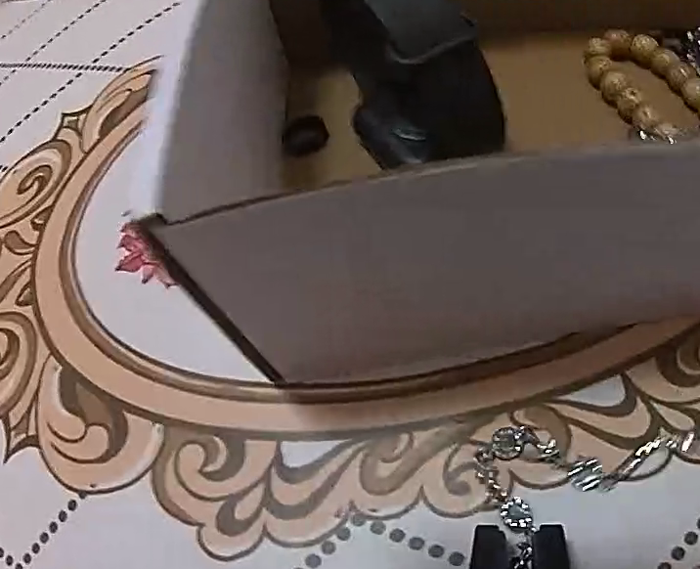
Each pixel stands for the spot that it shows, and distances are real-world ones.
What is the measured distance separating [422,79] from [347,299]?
0.057m

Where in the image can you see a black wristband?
(412, 55)

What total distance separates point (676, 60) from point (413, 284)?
0.426ft

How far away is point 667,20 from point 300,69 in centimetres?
12.6

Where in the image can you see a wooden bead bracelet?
(673, 71)

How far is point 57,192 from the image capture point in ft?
0.663

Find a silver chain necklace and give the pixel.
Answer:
(589, 476)

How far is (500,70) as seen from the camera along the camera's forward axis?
180 millimetres

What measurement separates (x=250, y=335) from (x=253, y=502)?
0.042 m

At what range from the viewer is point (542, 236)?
0.318 feet

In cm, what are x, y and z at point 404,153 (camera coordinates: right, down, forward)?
(1.3, -3.5, 15.7)

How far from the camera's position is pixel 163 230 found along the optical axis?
87 mm

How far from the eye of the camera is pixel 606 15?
17.6 centimetres

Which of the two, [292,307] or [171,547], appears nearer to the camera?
[292,307]

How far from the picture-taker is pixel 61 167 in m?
0.208

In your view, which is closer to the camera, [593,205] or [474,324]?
[593,205]

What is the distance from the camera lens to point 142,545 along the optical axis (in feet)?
0.440

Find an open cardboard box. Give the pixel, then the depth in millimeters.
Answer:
[558,231], 96 millimeters

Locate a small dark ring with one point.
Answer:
[304, 133]

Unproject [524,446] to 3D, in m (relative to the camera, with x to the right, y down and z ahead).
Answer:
(0.038, 0.036, 0.125)

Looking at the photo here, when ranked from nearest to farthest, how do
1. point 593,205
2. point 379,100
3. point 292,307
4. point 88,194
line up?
point 593,205
point 292,307
point 379,100
point 88,194

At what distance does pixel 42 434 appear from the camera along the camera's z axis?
0.512 ft
